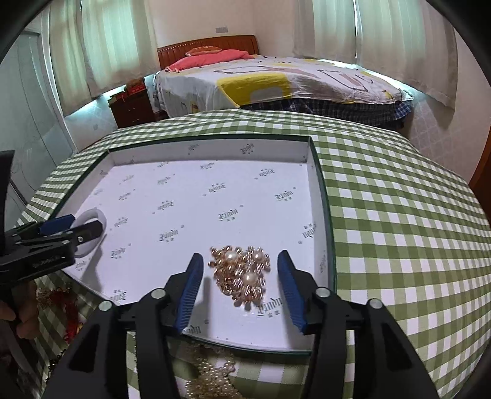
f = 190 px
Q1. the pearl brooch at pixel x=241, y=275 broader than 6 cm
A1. No

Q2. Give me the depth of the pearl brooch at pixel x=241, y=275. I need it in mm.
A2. 126 mm

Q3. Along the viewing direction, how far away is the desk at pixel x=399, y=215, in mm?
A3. 152 mm

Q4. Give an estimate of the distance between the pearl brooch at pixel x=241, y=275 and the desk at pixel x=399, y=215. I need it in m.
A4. 0.18 m

